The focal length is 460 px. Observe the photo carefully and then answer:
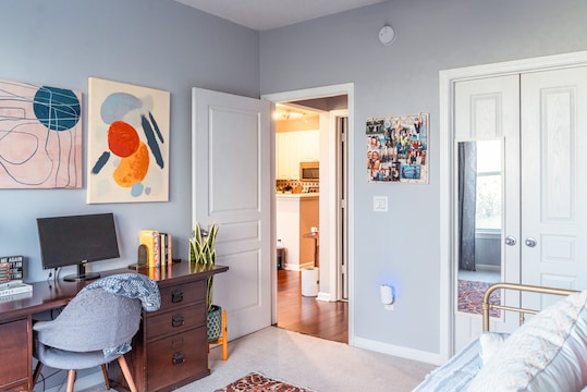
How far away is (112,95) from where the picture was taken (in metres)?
3.24

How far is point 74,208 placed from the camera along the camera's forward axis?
309 centimetres

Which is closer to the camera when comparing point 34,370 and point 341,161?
point 34,370

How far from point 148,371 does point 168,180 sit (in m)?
1.39

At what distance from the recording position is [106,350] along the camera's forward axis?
257cm

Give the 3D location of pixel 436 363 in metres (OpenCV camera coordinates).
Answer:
(1.06, 1.24, 3.43)

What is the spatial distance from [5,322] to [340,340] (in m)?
2.56

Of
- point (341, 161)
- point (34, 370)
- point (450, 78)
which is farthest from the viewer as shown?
point (341, 161)

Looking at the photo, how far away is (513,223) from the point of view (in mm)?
3143

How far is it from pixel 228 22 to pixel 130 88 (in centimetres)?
124

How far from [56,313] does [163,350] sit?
69cm

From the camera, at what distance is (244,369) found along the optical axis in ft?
11.2

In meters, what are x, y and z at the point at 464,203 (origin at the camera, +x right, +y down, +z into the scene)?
(1.26, 0.05, 3.33)

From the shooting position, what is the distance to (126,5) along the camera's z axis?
3.35 meters

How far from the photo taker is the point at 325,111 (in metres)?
5.20

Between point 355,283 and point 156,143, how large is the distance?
6.42ft

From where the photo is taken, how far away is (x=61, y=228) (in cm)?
290

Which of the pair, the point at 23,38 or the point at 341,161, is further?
the point at 341,161

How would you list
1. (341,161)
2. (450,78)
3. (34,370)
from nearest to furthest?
(34,370), (450,78), (341,161)

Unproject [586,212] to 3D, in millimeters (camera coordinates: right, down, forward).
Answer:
(1882, 109, 2879)

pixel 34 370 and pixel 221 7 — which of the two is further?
pixel 221 7

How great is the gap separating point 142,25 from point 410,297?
290 centimetres

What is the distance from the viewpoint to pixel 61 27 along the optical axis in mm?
2998
